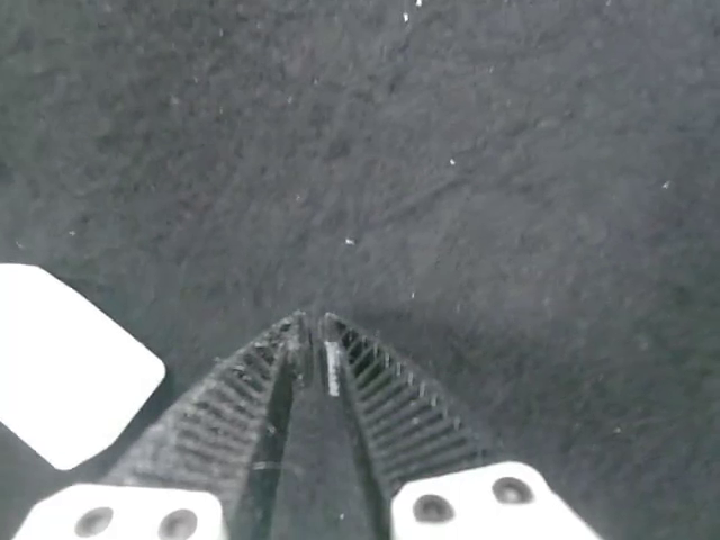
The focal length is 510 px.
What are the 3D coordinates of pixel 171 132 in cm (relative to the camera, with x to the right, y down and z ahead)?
(-5.0, -3.6, 14.2)

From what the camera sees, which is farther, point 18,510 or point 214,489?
point 18,510

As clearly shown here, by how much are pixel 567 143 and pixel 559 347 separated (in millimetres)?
55

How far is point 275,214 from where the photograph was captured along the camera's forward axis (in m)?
0.14

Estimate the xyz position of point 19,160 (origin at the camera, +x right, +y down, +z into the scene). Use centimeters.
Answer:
(-9.3, -2.9, 14.3)

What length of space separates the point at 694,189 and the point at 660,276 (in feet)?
0.08

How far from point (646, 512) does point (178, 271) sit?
0.472 ft

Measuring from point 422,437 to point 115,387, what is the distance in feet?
0.31

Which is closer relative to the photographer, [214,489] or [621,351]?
[214,489]

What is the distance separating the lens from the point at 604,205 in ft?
0.46

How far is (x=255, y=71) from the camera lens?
0.14 meters

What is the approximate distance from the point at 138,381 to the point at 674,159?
158 millimetres

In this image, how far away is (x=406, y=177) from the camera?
14.0 centimetres

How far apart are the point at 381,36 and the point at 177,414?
0.11m

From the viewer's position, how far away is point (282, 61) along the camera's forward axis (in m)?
0.14

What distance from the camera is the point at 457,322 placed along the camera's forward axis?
0.459 feet

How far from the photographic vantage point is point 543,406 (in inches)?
5.48

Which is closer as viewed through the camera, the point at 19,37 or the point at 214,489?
the point at 214,489

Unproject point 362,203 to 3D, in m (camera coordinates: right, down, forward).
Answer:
(0.003, -0.016, 0.141)

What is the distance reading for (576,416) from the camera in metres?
0.14

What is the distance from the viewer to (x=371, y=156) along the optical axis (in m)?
0.14
